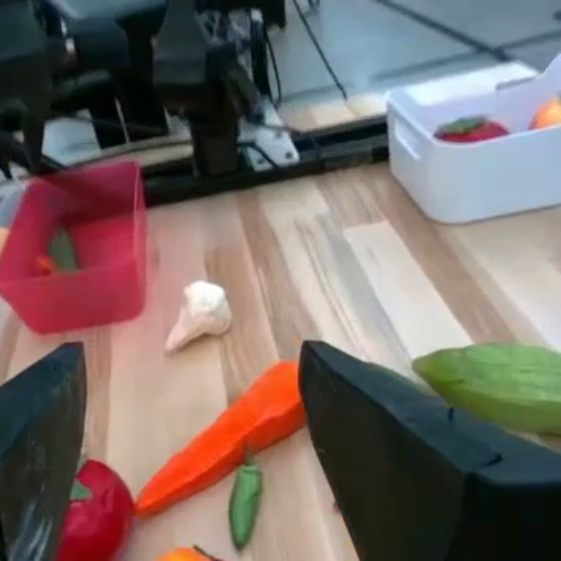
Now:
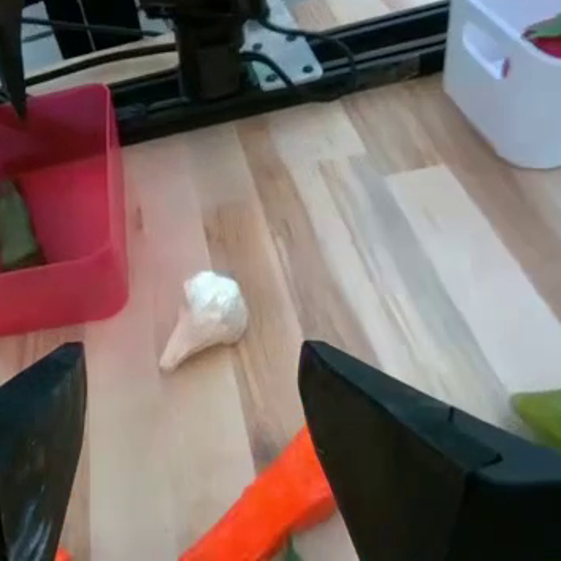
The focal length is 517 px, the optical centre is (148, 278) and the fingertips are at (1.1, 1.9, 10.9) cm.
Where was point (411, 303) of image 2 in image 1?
[352, 309]
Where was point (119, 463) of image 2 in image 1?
[130, 413]
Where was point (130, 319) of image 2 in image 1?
[145, 321]
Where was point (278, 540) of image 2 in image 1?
[236, 447]
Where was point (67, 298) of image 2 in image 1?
[99, 302]
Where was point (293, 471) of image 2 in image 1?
[253, 400]
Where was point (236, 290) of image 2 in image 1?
[223, 295]
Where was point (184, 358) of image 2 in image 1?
[183, 343]
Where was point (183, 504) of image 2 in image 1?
[173, 437]
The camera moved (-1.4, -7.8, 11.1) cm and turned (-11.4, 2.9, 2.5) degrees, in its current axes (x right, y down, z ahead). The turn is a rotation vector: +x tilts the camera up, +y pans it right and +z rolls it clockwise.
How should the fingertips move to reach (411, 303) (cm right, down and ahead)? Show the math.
In image 1: (352, 309)
Lens distortion: small
Without the rotation = (352, 309) rotated by (11.4, -2.9, -2.5) degrees = (323, 198)
Parallax in y = 198 - 303 = -105 px
Pixels from centre = 198 - 278 = -80 px
Depth = (focal length · move down - pixels from centre · move ahead) / parallax = (517 · (-7.8) - (-80) · 11.1) / (-105) = (-4032.6 - (-888)) / (-105) = -3144.6 / (-105) = 29.9 cm
Right of the camera = (x - centre x) · depth / focal length = (411 - 148) · 29.9 / 517 = 15.2 cm
Down from the camera = (y - centre y) · depth / focal length = (303 - 278) · 29.9 / 517 = 1.4 cm
From the fingertips = (right, down, depth) - fingertips = (15.2, 1.4, 29.9) - (1.1, 1.9, 10.9) = (14.1, -0.5, 19.0) cm
Between the fingers? no
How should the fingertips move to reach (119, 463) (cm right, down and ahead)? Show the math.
In image 1: (130, 413)
Lens distortion: small
Without the rotation = (130, 413) rotated by (11.4, -2.9, -2.5) degrees = (108, 309)
Parallax in y = 309 - 463 = -154 px
Pixels from centre = 309 - 278 = 31 px
Depth = (focal length · move down - pixels from centre · move ahead) / parallax = (517 · (-7.8) - 31 · 11.1) / (-154) = (-4032.6 - 344.1) / (-154) = -4376.7 / (-154) = 28.4 cm
Right of the camera = (x - centre x) · depth / focal length = (119 - 148) · 28.4 / 517 = -1.6 cm
Down from the camera = (y - centre y) · depth / focal length = (463 - 278) · 28.4 / 517 = 10.2 cm
From the fingertips = (right, down, depth) - fingertips = (-1.6, 10.2, 28.4) - (1.1, 1.9, 10.9) = (-2.7, 8.3, 17.5) cm
Between the fingers? no
